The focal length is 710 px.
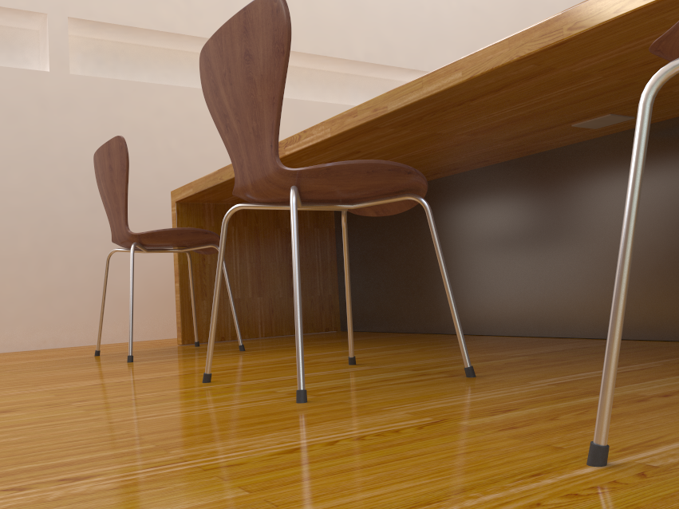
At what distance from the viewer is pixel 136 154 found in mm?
3283

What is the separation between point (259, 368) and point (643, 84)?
1054 mm

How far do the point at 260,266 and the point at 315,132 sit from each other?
1191 millimetres

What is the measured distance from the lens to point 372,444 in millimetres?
786

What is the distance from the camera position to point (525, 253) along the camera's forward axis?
2.19 metres

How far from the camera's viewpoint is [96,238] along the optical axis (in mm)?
3160

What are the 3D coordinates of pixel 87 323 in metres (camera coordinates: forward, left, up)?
(3.11, 1.11, -0.30)

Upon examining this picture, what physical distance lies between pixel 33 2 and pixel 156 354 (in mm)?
1775

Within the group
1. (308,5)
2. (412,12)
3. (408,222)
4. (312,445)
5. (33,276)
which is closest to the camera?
(312,445)

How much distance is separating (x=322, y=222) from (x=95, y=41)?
1.46 meters

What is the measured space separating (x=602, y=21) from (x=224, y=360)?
4.34ft

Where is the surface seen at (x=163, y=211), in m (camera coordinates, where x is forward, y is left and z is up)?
(3.33, 0.83, 0.20)

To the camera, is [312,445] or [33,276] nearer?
[312,445]

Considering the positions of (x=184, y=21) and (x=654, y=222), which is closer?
(x=654, y=222)

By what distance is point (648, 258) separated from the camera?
6.01ft

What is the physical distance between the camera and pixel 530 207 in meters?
2.17

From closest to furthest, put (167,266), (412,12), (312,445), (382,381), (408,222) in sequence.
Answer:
(312,445)
(382,381)
(408,222)
(167,266)
(412,12)

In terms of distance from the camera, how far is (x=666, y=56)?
675mm

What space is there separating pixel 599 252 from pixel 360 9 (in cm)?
256

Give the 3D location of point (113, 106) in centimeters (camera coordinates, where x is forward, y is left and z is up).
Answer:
(325, 103, 68)

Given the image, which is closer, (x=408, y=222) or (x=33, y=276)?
(x=408, y=222)

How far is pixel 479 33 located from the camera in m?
4.51

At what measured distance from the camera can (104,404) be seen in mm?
1223
